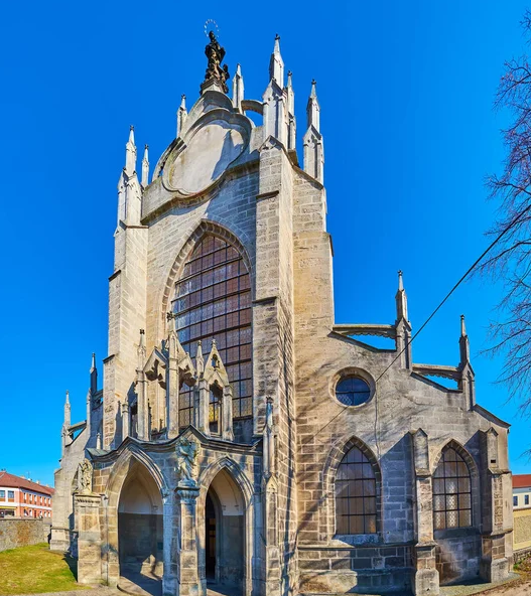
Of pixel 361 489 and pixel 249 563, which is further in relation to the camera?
pixel 361 489

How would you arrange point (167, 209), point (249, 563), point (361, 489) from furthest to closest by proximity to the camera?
point (167, 209)
point (361, 489)
point (249, 563)

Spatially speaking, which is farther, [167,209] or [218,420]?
[167,209]

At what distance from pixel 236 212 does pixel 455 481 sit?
36.7ft

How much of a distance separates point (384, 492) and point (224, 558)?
16.1 ft

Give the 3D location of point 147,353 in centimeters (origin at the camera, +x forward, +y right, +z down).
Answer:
(2192, -435, 206)

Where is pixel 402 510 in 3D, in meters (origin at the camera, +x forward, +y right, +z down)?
(17.09, 3.94, 6.13)

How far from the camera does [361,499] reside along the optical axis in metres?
17.6

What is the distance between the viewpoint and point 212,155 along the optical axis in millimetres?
22645

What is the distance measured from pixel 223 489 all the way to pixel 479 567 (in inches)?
322

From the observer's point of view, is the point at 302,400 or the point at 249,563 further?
the point at 302,400

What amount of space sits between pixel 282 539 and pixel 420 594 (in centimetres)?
422

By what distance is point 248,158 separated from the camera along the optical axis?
67.6 feet

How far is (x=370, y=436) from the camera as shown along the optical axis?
17.8m

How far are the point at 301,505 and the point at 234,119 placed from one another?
45.9ft

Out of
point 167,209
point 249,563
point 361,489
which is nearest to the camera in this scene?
point 249,563

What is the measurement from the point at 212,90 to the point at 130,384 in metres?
12.2

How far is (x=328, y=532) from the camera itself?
56.8ft

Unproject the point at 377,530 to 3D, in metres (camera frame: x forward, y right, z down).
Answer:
(17.23, 3.24, 6.74)

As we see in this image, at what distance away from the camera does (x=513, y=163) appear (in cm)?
756

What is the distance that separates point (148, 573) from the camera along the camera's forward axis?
17370mm

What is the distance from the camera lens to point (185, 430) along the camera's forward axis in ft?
47.9

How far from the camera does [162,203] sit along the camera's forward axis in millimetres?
22850
